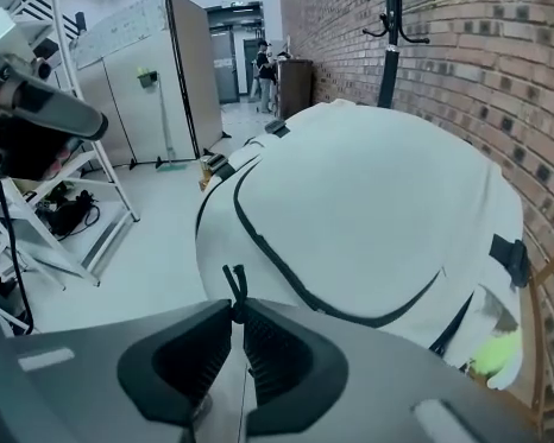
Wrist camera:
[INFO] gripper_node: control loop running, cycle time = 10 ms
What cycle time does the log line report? 10 ms
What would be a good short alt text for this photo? Gripper in front of a large white bag indoors
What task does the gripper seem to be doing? Gripping a cord or pull on a bag
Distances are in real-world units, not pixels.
how far the spot at (247, 64) from the spot at (213, 153) 13.6 ft
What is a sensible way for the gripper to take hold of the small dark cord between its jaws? Pinch it gently but firmly
the depth at the white fabric backpack near (360, 210)? 0.5 ft
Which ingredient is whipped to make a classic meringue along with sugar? Egg whites
